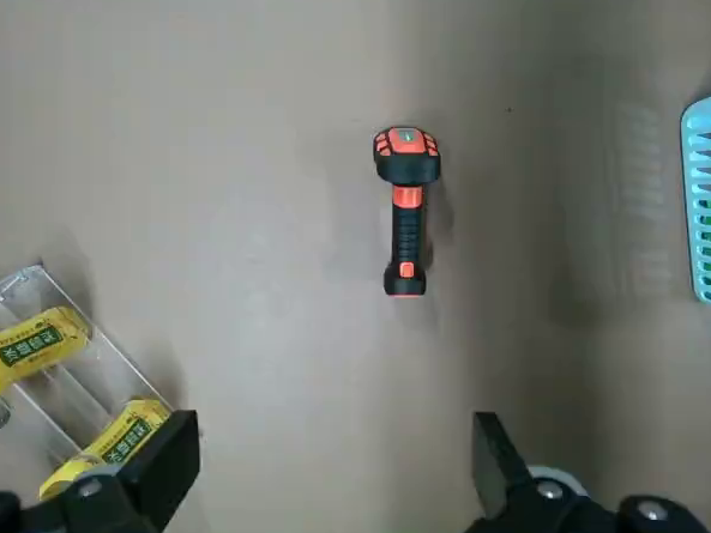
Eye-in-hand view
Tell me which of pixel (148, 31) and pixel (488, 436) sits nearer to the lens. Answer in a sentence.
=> Pixel (488, 436) is closer to the camera.
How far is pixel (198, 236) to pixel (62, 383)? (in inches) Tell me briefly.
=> Just about 10.4 inches.
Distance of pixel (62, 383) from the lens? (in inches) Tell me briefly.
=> Roughly 23.8 inches from the viewpoint.
